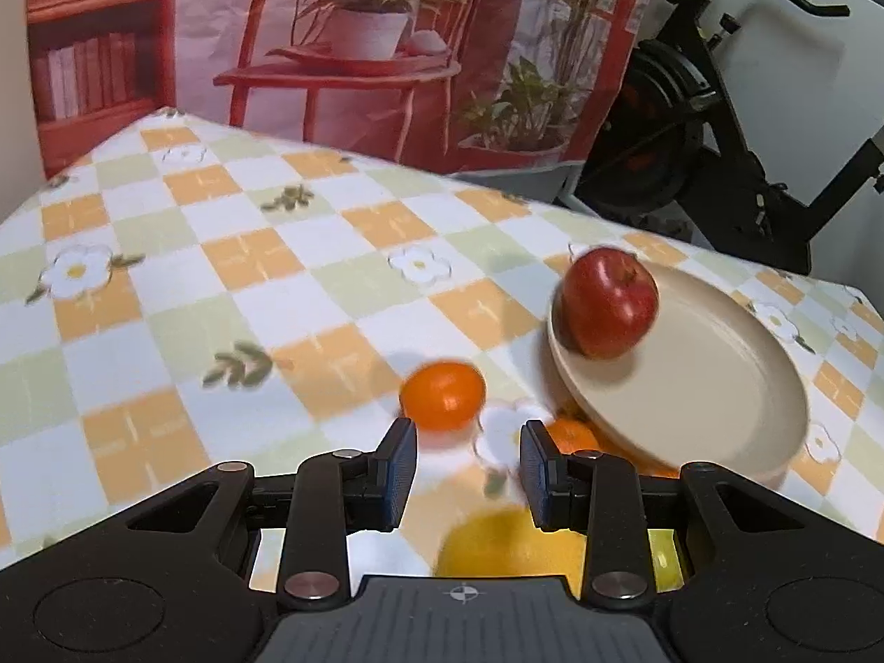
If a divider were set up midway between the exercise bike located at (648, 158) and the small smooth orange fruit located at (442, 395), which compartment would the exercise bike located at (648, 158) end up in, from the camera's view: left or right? right
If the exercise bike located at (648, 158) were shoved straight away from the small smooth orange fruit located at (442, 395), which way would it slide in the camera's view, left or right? right
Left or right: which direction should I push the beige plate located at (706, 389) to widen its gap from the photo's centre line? right
